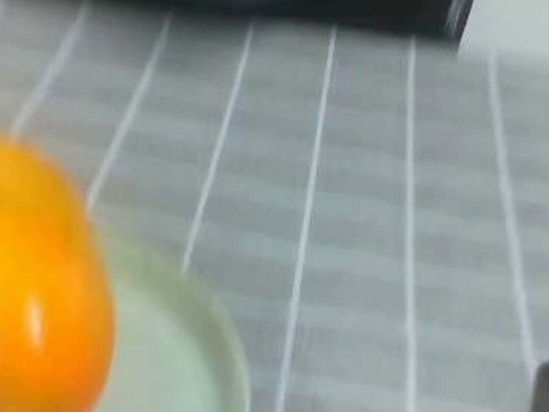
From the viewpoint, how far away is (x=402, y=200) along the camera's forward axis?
451mm

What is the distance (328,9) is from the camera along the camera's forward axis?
1.912ft

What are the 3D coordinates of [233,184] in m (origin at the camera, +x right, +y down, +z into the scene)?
(-0.020, -0.011, 0.438)

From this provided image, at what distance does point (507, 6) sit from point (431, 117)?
11.6cm

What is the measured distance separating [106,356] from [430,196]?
220 mm

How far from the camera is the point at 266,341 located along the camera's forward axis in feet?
1.179

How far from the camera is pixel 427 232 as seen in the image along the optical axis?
43.3 cm

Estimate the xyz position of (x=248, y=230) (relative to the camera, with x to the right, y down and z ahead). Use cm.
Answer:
(-1.2, 1.1, 41.2)

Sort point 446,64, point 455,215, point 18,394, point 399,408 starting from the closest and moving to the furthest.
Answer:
point 18,394, point 399,408, point 455,215, point 446,64

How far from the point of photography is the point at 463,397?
0.353 m

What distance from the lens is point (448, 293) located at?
0.401 m

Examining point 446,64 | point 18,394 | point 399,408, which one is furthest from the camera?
point 446,64

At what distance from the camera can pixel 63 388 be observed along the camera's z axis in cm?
27.6

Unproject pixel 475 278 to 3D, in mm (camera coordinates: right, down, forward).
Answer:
(92, 33, 412)

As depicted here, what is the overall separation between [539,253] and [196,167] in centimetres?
17.1

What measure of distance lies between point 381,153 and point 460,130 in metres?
0.059

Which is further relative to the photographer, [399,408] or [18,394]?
[399,408]

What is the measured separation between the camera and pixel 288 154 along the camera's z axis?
18.33 inches

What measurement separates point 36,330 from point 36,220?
0.133ft

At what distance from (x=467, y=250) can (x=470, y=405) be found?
0.097 meters

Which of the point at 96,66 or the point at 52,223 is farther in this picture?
the point at 96,66

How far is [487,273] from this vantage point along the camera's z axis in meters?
0.416

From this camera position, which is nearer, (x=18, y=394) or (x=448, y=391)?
(x=18, y=394)
